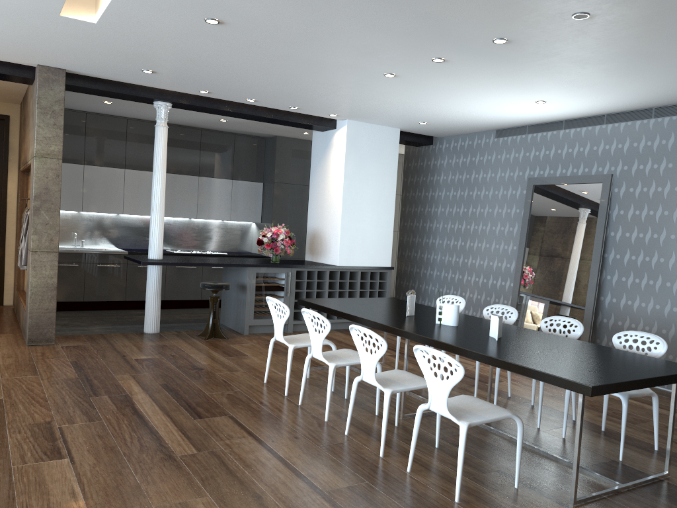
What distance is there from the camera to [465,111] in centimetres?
718

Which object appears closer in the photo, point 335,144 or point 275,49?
point 275,49

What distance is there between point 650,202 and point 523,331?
2.66m

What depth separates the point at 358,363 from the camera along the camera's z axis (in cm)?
463

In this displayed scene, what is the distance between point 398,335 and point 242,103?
4.41 m

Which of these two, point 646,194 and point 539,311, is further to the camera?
point 539,311

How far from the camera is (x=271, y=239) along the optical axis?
7.96 meters

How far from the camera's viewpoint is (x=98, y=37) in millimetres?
5074

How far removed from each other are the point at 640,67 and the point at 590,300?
278 centimetres

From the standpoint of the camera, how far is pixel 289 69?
5747 mm

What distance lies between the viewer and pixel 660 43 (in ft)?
14.3

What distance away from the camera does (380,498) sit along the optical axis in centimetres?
327

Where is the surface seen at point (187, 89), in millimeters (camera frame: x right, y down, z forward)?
(-1788, -1945, 6940)

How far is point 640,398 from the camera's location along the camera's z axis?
5.75 metres

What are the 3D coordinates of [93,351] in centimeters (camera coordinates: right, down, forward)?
(-261, 104, 626)

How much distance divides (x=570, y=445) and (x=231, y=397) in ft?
8.87

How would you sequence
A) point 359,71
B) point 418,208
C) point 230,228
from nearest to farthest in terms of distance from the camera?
point 359,71 < point 418,208 < point 230,228

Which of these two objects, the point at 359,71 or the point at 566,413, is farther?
the point at 359,71

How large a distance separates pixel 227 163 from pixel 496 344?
23.2 ft

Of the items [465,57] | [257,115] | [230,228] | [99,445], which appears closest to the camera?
[99,445]

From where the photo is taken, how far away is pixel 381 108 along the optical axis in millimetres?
7301

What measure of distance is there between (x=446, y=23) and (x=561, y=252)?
391 centimetres

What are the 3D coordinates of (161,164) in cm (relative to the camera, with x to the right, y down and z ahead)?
(-221, -112, 733)
